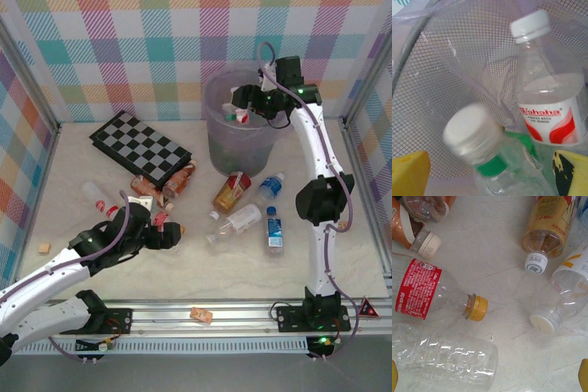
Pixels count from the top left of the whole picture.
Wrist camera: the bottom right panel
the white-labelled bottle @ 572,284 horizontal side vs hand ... right
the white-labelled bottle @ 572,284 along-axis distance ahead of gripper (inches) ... 6.7
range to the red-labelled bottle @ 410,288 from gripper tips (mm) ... 115
